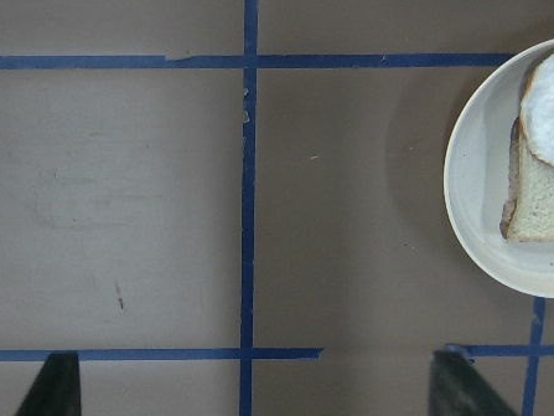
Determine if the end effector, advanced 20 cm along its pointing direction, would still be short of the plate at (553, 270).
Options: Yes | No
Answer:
Yes
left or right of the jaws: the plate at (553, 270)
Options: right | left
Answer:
right
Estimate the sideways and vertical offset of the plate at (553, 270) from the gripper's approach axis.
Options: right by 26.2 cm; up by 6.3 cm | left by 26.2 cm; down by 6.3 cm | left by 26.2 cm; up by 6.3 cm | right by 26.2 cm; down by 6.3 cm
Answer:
right by 26.2 cm; down by 6.3 cm
